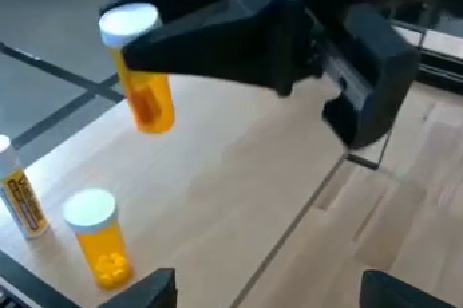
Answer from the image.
[INFO] the yellow-labelled bottle at (91, 213) lateral side vs the fingertips: Left
[INFO] the yellow-labelled bottle at (91, 213) approach depth from the jaw tips: 11.0 cm
